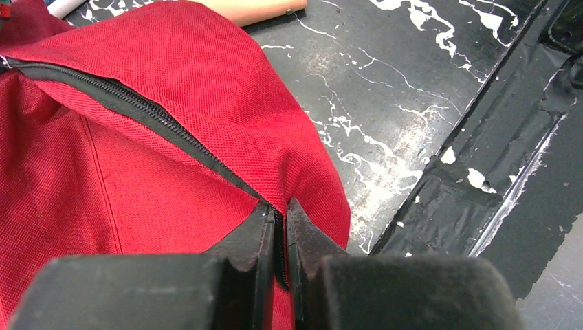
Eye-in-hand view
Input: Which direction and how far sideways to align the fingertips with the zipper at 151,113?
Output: Left by 6.2 cm
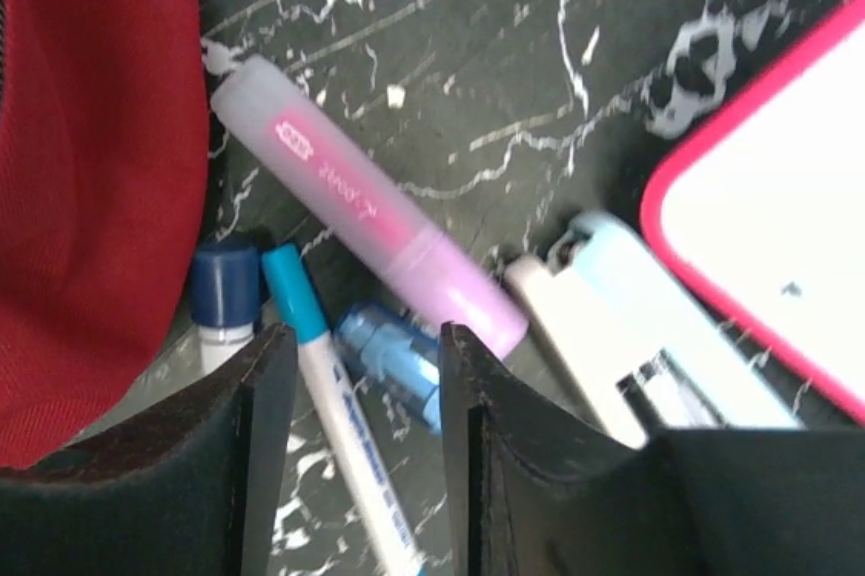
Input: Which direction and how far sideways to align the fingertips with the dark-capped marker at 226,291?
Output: Left by 4.2 cm
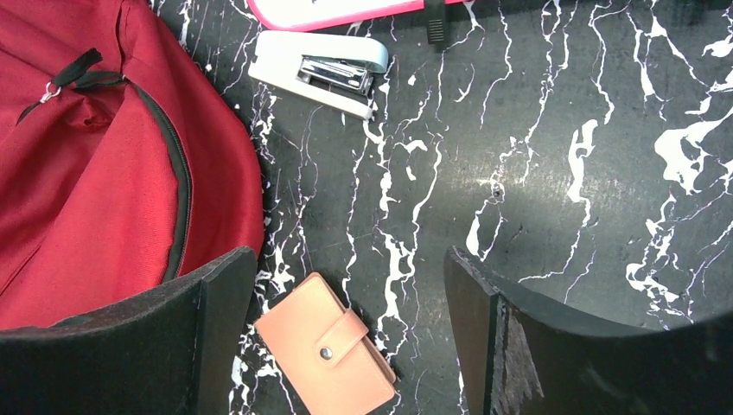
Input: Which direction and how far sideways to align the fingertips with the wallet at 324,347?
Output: Left by 2.4 cm
